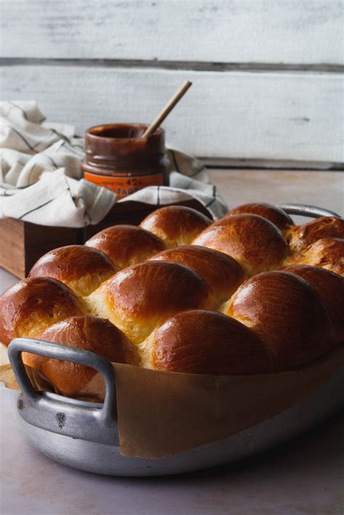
I'm about to grab the glass jar at (125, 158). How wide is it in metres? Round it. Digits only. -> 0.08
Which sits further from the lens, the pan handle at (65, 357) or the orange jar label at (125, 182)? -> orange jar label
What's the camera's distance to the glass jar at (125, 158) in metres? Round it. Digits only. -> 1.15
Need to know how long the orange jar label at (125, 182) is before moving on. (Unit: metres) Round it. Digits only. -> 0.08
